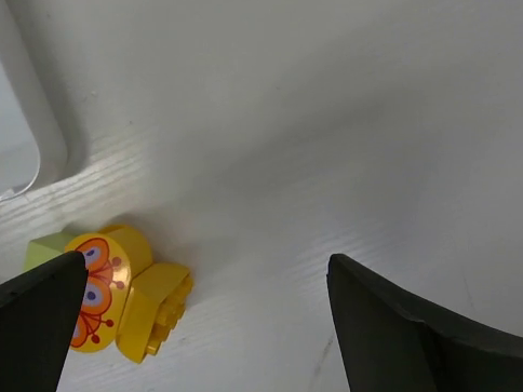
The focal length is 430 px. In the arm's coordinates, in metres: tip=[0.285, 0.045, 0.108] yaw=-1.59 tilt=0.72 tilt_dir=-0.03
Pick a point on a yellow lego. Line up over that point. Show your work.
Yellow lego: pixel (149, 318)
Where the gripper would land: (211, 217)
Offset right in the picture ≈ -0.026 m
Offset up in the picture ≈ -0.037 m
Picture right, in the arm's axes = (cos(yaw), sin(yaw)) = (cos(-1.59), sin(-1.59)) = (-0.019, -1.000)
Picture up, in the arm's axes = (-sin(yaw), cos(yaw)) = (1.000, -0.019)
Move = offset right · picture right + offset up · picture up = -0.026 · (-0.019, -1.000) + (-0.037) · (1.000, -0.019) = (-0.037, 0.027) m
New position = tip + move = (0.285, 0.045) + (-0.037, 0.027) = (0.248, 0.072) m
Distance to move = √((-0.037)² + 0.027²) = 0.046 m
Lined up to begin with (within 0.02 m)? 0.046 ≥ 0.02, so no
